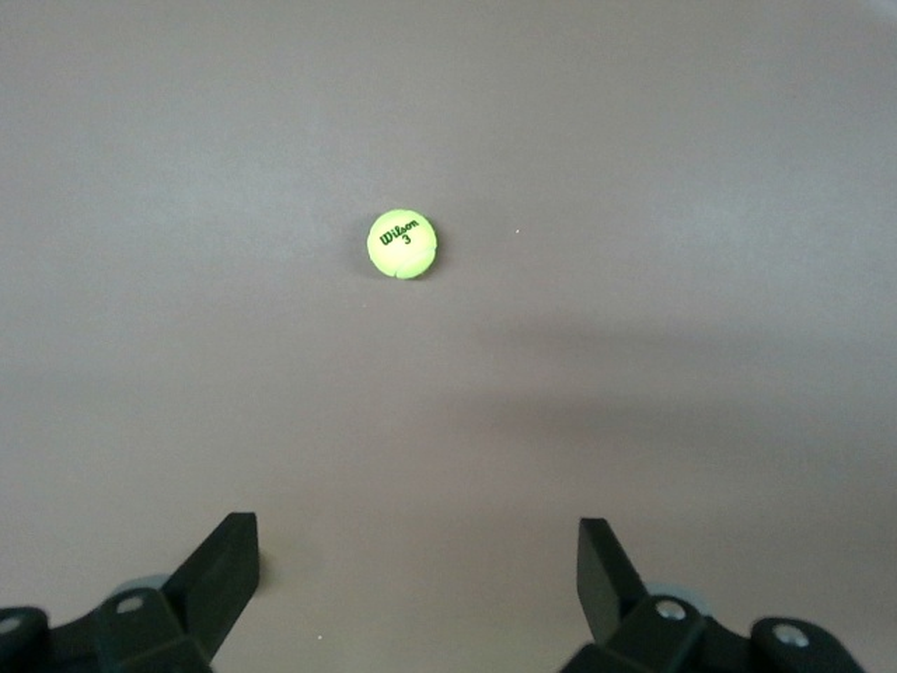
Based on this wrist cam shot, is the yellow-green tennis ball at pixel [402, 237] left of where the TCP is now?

Yes

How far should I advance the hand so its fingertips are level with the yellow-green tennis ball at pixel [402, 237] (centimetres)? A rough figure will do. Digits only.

37

